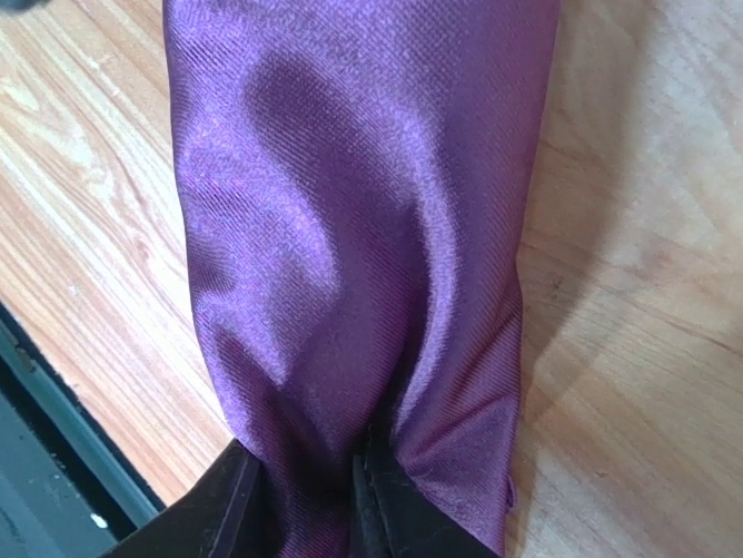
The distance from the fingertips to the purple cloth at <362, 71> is 0.08 m.
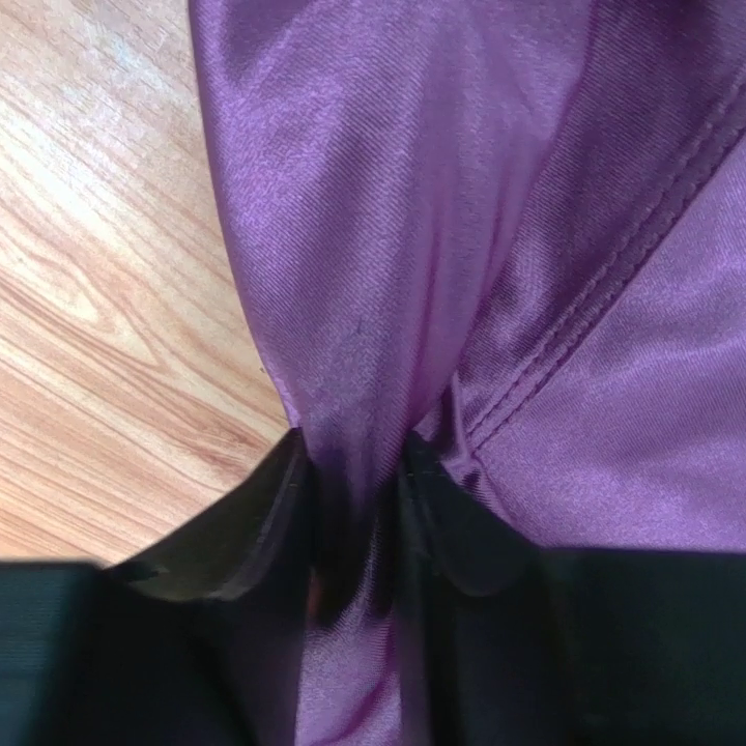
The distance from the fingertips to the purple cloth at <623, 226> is 0.07 m.
